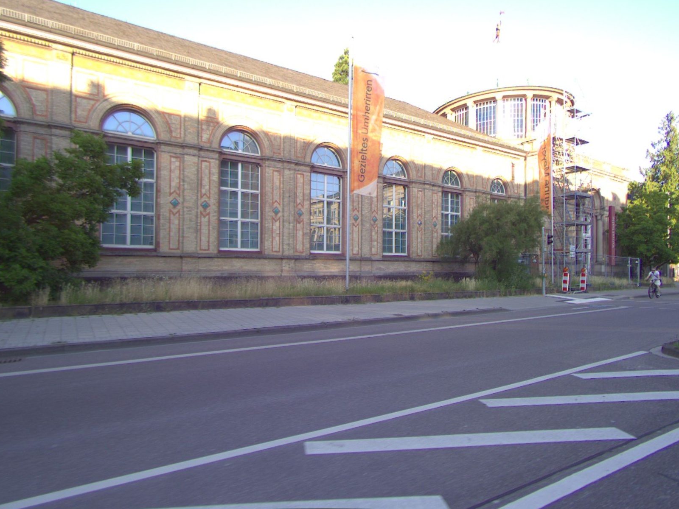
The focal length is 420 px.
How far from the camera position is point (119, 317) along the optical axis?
34.5 ft

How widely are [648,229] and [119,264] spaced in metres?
39.0

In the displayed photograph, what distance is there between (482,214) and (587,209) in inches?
761

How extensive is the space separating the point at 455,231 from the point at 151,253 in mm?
16414

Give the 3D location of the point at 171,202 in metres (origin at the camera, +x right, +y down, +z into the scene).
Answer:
(-7.40, -2.19, 18.16)

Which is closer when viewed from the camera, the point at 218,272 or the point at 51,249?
the point at 51,249

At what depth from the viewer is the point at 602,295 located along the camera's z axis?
872 inches

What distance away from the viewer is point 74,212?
38.5ft

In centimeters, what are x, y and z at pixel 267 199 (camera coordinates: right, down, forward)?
(-357, -264, 2070)

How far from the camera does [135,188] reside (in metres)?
14.3

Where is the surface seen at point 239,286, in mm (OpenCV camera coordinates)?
(-3424, 1051, 14201)

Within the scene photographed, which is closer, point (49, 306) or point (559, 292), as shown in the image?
point (49, 306)

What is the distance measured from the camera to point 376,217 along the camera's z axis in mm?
24556

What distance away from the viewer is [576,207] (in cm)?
3531

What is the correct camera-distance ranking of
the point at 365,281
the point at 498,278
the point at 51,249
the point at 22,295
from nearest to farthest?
the point at 51,249, the point at 22,295, the point at 365,281, the point at 498,278

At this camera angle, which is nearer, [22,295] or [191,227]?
[22,295]

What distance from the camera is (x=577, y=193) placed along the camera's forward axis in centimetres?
3283

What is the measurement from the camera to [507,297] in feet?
63.8

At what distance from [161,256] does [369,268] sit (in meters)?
11.3

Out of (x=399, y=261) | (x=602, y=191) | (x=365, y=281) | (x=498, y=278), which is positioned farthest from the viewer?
(x=602, y=191)

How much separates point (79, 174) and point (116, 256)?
221 inches

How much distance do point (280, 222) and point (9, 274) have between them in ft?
40.2

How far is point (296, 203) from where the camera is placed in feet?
70.8
